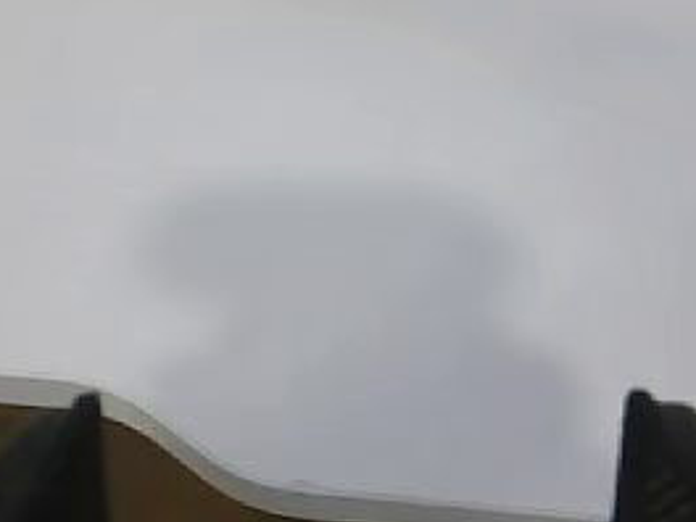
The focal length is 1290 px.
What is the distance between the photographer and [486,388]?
13.38 inches

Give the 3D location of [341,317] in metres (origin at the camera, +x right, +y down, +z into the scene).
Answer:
(-0.002, 0.015, 0.351)

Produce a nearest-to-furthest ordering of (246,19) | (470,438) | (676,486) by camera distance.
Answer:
1. (676,486)
2. (470,438)
3. (246,19)

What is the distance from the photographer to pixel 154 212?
36.9cm

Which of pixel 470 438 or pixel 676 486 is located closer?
pixel 676 486

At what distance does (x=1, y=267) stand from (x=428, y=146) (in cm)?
12.7

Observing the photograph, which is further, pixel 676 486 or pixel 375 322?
pixel 375 322

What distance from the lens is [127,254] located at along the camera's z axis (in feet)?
1.186

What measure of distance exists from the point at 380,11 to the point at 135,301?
0.129 meters

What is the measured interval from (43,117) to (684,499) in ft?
1.036

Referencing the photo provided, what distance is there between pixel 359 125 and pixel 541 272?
2.86 inches

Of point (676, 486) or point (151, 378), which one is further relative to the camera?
point (151, 378)

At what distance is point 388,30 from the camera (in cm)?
41.0

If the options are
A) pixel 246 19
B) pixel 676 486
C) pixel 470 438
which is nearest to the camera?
pixel 676 486

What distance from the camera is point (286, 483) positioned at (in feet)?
1.066

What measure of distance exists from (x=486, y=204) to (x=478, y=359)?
0.167 ft

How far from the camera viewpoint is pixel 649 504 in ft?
0.359

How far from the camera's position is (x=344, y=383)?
340mm

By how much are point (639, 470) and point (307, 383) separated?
231mm

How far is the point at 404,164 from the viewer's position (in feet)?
1.246

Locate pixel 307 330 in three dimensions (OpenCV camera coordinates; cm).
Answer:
(-1.1, 1.9, 34.9)

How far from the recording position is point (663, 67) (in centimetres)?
40.2

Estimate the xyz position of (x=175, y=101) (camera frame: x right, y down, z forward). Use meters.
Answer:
(-0.052, -0.048, 0.392)
